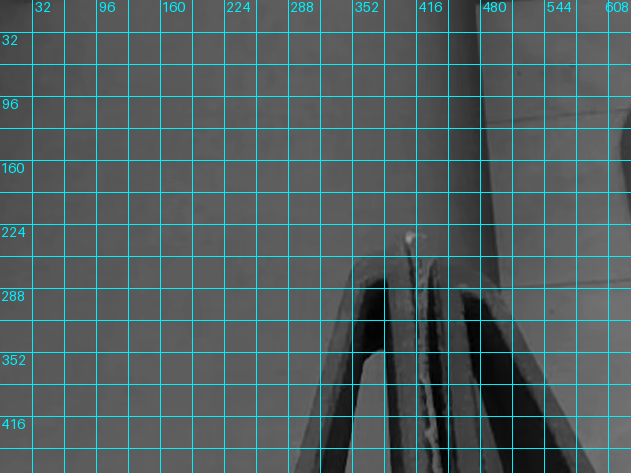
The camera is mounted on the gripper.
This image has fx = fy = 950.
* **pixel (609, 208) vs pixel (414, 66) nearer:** Pixel (414, 66)
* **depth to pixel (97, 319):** 0.720 m
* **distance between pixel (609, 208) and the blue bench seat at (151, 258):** 0.775 m
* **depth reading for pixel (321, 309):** 0.690 m
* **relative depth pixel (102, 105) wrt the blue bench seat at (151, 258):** 0.141 m
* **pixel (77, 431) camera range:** 0.651 m
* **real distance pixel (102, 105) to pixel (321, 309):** 0.336 m
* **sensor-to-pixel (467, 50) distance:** 0.882 m
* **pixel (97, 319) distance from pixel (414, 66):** 0.358 m
